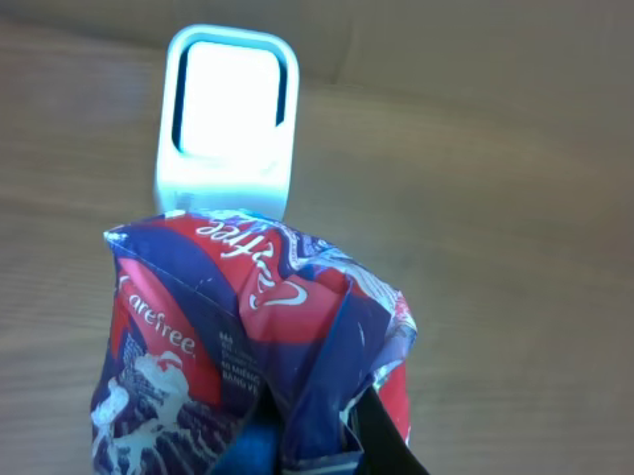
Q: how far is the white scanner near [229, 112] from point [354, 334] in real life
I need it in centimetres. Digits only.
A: 23.9
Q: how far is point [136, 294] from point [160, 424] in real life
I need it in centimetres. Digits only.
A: 3.6
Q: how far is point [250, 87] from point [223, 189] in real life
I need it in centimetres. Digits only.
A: 7.4
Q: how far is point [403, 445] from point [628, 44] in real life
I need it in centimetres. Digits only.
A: 49.9
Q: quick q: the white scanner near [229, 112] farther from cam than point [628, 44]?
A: no
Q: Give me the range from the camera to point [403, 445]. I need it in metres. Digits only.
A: 0.062
